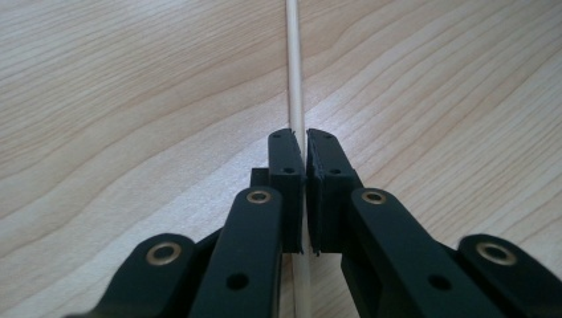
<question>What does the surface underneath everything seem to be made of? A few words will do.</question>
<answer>Wood or wood-look laminate</answer>
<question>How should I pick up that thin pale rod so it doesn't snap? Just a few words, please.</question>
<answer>Gently, without bending it</answer>
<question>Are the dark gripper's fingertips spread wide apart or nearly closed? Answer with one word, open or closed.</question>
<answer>Closed</answer>
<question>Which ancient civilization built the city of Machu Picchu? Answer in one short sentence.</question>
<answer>The Inca built Machu Picchu.</answer>
<question>distance from pixel 508,219 to the stick @ 294,73 in centimetres?</question>
<answer>Pixel 508,219 and the stick @ 294,73 are 10.8 cm apart.</answer>
